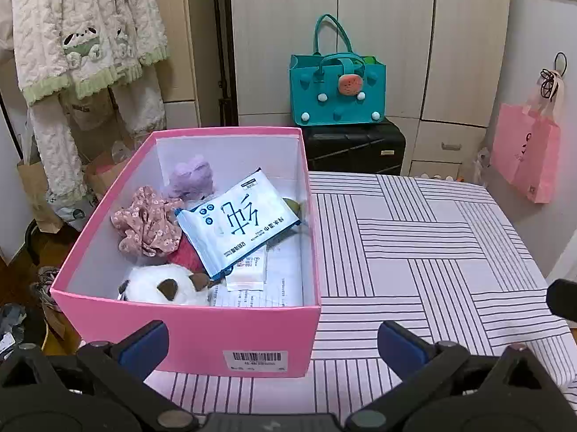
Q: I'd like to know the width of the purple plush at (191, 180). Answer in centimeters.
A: 5.1 centimeters.
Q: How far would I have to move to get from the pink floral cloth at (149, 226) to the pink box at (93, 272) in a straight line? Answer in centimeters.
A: 7.6 centimeters.
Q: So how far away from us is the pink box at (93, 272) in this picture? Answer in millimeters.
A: 268 millimeters.
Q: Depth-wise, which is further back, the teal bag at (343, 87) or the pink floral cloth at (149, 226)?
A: The teal bag.
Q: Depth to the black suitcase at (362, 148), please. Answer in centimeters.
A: 94.8 centimeters.
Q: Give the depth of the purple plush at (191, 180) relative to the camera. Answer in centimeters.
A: 36.0 centimeters.
